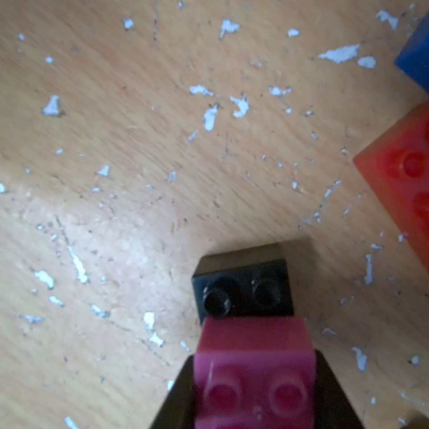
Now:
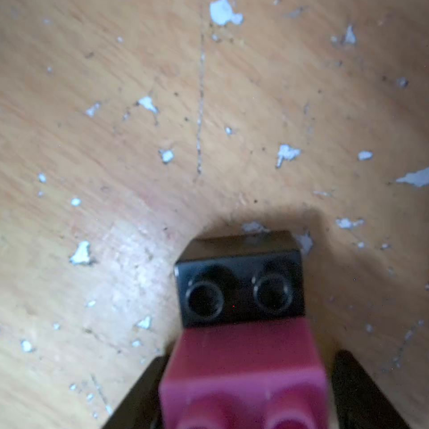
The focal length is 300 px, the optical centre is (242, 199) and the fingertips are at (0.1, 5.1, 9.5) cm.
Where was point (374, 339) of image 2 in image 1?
[298, 195]
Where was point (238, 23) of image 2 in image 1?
out of view
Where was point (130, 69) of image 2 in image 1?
out of view
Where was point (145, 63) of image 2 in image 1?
out of view
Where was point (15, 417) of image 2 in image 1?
out of view
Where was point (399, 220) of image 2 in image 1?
[321, 91]
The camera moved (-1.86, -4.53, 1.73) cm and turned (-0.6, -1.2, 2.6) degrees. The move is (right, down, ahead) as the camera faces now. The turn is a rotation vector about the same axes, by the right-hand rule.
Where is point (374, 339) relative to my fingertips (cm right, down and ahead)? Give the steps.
Match in image 1: (298, 195)
Lens distortion: small
Corrected for the turn = (298, 195) rotated by (0.6, 1.2, -2.6) degrees = (304, 189)
Disparity in y = 189 - 339 = -150 px
Pixels from centre = 189 - 199 = -10 px
Depth = (focal length * move down - pixels from centre * move ahead) / disparity = (300 * (-4.53) - (-10) * 1.73) / (-150) = (-1359 - (-17.3)) / (-150) = -1341.7 / (-150) = 8.9 cm
Right of the camera: about 3.9 cm
Down from the camera: about 3.9 cm
From the fingertips = (right, down, depth) - fingertips = (3.9, 3.9, 8.9) - (0.1, 5.1, 9.5) = (3.8, -1.2, -0.6) cm
Between the fingers? maybe
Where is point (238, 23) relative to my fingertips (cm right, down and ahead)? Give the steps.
Match in image 1: out of view, so can't triangulate
Depth by eye: about 8.5 cm
Right of the camera: about -0.1 cm
Down from the camera: about -4.6 cm
From the fingertips = (right, down, depth) - fingertips = (-0.1, -4.6, 8.5) - (0.1, 5.1, 9.5) = (-0.2, -9.7, -1.0) cm
Between the fingers? no
